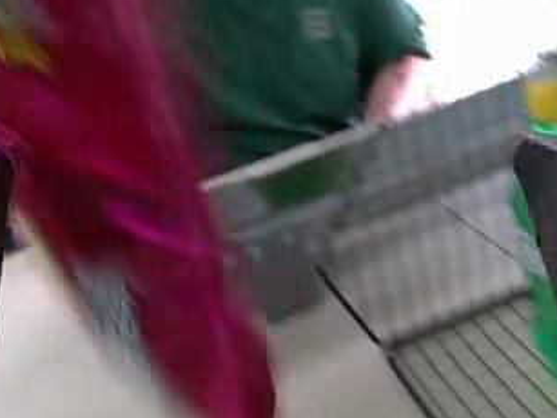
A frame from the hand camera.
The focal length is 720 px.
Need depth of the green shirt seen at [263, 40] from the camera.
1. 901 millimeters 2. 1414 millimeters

1.

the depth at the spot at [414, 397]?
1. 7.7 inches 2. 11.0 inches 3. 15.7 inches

3.

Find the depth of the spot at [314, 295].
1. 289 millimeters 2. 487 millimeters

2.

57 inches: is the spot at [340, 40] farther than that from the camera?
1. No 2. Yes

1.

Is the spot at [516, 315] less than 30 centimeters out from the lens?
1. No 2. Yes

1.

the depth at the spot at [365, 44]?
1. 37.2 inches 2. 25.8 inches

1.

